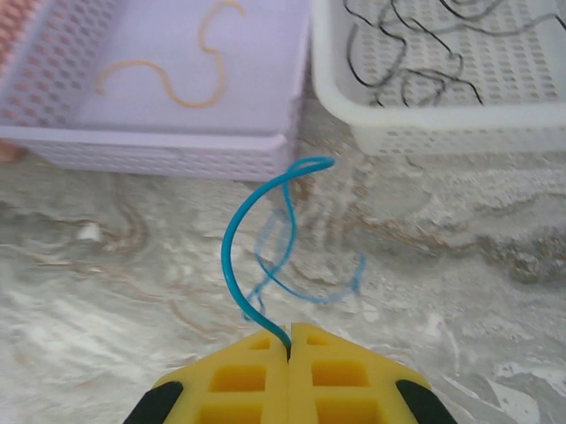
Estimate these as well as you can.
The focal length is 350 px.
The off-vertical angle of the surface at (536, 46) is 86°.
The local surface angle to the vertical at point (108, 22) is 7°.
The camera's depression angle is 67°.
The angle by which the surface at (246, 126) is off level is 0°.
